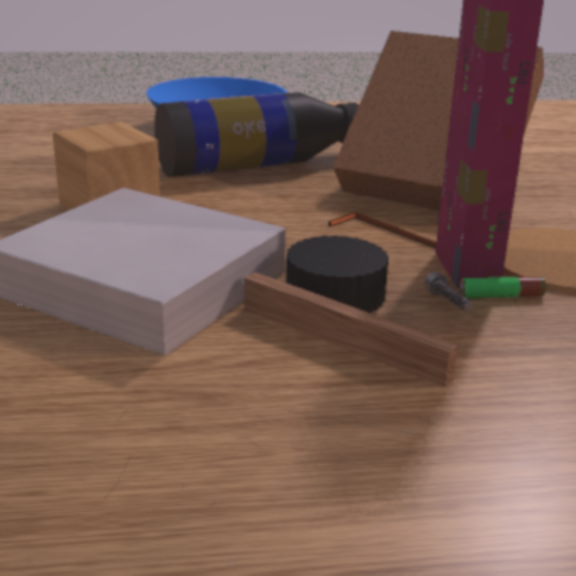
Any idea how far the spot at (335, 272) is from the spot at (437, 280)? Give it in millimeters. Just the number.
62
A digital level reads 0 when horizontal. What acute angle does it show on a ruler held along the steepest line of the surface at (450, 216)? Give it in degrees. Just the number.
90
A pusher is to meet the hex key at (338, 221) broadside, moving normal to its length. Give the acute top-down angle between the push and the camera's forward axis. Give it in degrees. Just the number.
46
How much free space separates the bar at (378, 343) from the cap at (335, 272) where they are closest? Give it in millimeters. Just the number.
9
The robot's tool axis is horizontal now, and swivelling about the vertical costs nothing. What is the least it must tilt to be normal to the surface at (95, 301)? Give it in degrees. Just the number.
0
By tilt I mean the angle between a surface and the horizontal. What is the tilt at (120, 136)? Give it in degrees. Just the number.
1
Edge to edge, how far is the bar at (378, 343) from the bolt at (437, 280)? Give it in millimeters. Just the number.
55
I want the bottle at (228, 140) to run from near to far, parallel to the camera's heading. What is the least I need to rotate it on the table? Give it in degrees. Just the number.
66
